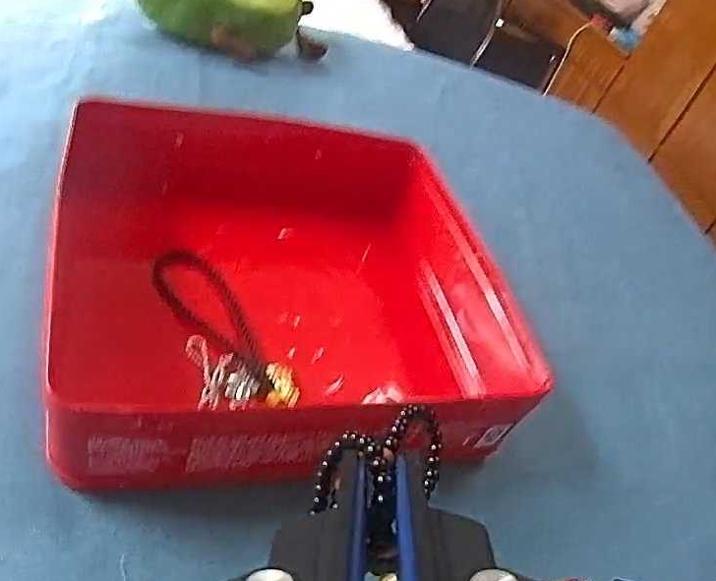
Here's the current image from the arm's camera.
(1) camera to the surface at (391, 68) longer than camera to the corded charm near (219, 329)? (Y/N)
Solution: Y
